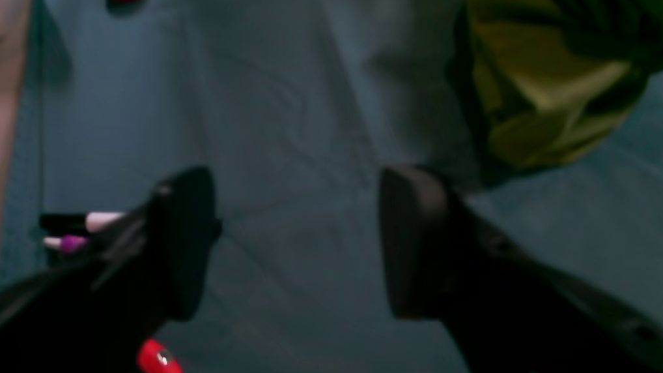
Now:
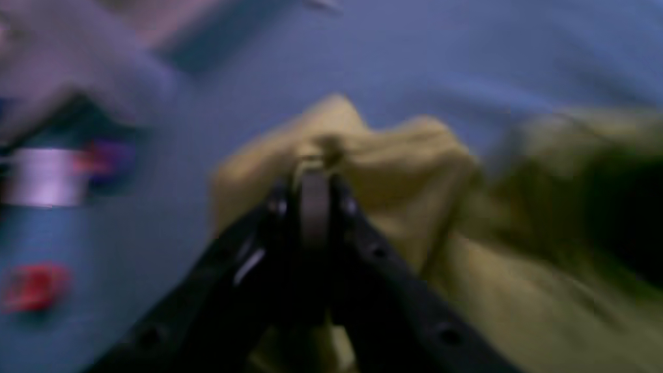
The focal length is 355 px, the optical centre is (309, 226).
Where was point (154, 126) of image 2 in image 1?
out of view
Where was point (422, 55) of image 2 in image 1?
out of view
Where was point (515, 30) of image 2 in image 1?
out of view
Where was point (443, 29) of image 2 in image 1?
out of view
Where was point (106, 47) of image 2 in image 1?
out of view
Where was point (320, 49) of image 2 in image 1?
out of view
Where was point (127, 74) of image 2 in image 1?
out of view
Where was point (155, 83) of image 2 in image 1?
out of view
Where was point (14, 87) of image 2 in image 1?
out of view
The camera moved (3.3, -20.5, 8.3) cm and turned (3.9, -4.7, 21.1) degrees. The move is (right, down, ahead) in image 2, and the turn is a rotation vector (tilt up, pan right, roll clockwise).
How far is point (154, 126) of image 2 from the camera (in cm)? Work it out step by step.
Same point in image 1: out of view, so can't triangulate
Estimated depth: about 36.3 cm
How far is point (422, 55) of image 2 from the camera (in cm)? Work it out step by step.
Same point in image 1: out of view, so can't triangulate
Estimated depth: about 28.3 cm
